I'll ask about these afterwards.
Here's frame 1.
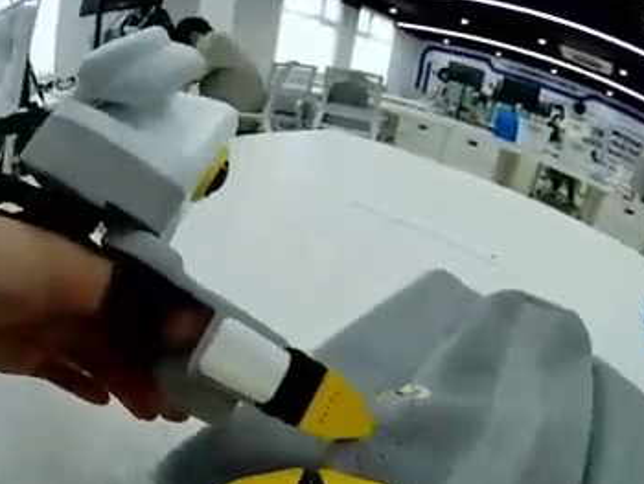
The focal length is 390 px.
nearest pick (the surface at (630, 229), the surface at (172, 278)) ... The surface at (172, 278).
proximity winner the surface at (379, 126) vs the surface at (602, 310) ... The surface at (602, 310).
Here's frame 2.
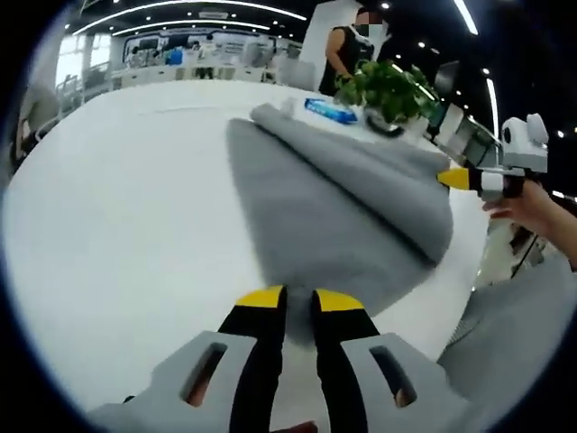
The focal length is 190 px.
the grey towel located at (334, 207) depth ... 195 mm.
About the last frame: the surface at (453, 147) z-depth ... 3797 mm.
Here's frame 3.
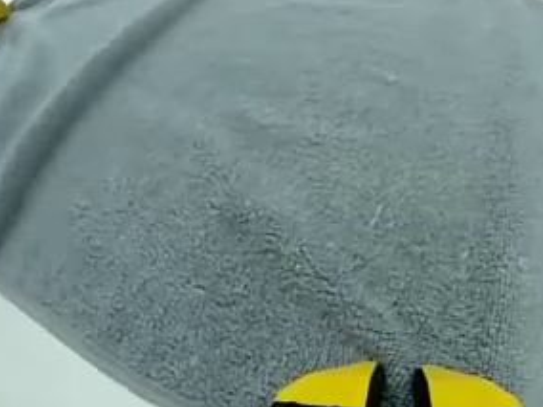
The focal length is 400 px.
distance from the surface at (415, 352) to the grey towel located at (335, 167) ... 84 mm.
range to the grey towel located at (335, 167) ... 169 mm.
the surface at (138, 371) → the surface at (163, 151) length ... 105 mm.
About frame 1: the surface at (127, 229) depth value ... 115 mm.
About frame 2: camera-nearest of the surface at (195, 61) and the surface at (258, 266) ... The surface at (258, 266).
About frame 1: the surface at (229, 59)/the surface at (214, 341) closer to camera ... The surface at (214, 341).
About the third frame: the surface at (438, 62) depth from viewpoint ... 204 mm.
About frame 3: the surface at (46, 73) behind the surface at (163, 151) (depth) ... 89 mm.
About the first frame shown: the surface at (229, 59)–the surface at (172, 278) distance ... 2118 mm.
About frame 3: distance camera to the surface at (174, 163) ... 189 mm.
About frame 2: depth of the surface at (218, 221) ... 158 mm.
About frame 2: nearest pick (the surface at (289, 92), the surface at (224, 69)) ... The surface at (289, 92).
